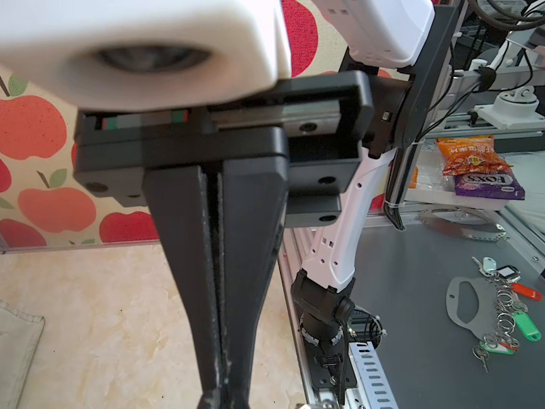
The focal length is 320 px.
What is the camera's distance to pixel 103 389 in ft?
1.566

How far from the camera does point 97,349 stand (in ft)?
1.731

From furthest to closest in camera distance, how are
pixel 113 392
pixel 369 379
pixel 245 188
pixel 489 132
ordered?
pixel 489 132 → pixel 369 379 → pixel 113 392 → pixel 245 188

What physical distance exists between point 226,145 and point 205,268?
3.8 cm

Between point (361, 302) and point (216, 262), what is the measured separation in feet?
1.963

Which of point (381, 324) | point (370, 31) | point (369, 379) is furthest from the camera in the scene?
point (381, 324)

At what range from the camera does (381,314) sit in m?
0.632

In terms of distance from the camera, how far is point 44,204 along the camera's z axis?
71.7cm

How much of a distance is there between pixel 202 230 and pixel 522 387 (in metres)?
0.648

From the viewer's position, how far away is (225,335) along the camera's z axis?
9.8cm

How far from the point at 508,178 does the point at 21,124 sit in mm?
1105

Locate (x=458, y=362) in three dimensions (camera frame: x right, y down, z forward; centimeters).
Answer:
(29.7, 24.2, 56.9)

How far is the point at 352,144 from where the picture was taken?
0.125m

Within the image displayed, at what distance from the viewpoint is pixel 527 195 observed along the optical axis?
3.607ft

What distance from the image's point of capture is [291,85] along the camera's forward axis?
0.112 m

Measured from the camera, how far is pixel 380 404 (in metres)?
0.506

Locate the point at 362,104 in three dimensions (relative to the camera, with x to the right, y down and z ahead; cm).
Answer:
(2.8, -3.1, 11.5)

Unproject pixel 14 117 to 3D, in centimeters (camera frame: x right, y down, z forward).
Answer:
(-53.3, -16.9, 59.9)

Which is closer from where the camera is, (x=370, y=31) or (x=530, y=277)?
(x=370, y=31)

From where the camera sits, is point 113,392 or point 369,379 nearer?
point 113,392

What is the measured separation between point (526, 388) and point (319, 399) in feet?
1.028

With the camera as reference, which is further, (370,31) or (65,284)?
(65,284)

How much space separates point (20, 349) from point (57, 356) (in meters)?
0.063
